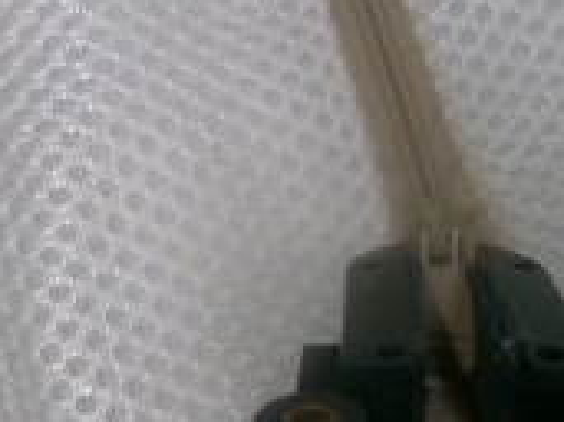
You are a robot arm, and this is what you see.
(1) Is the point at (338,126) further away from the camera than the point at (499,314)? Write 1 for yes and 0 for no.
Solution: 1
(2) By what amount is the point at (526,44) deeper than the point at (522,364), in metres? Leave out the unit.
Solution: 0.043
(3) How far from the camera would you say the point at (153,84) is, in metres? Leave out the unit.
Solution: 0.113
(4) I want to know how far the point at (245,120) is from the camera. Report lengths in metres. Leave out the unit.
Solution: 0.112
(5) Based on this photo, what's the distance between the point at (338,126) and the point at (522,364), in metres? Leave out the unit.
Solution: 0.053
